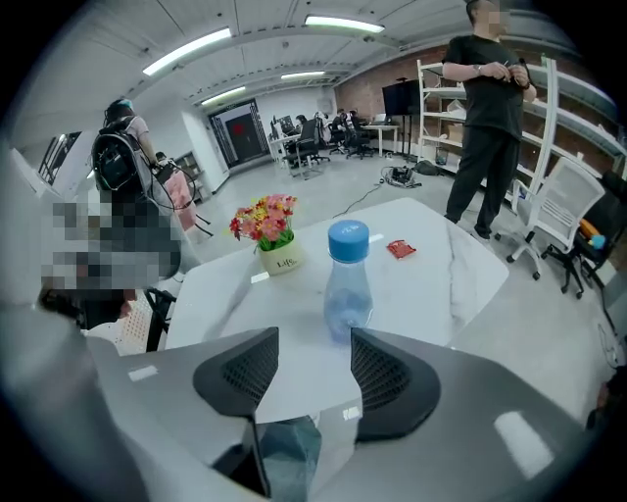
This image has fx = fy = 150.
The depth of the point at (242, 310) is 13 inches.
Measured in 3D, the distance from the point at (230, 319) to the point at (320, 169) is 124 inches.
Seen from the camera, the point at (244, 287) lies at a depth of 15 inches.
The range from the camera to the point at (277, 216) is 11 inches.
